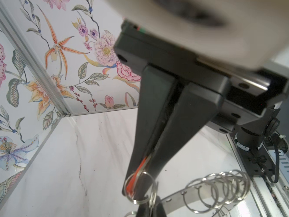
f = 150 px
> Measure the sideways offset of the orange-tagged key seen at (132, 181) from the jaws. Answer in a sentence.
The off-center distance of the orange-tagged key seen at (132, 181) from the gripper centerline is 1.0 centimeters to the left.
